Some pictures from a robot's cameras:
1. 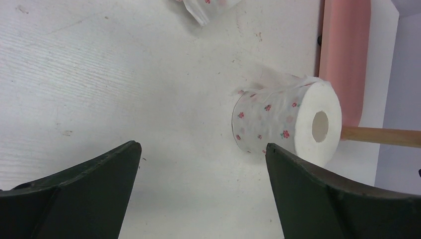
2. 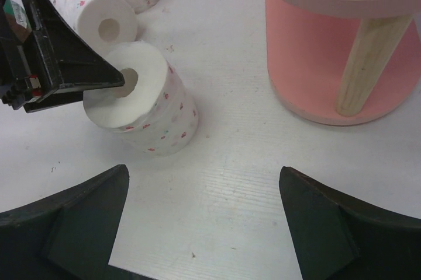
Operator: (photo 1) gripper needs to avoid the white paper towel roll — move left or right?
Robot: left
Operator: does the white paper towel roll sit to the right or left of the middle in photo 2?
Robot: left
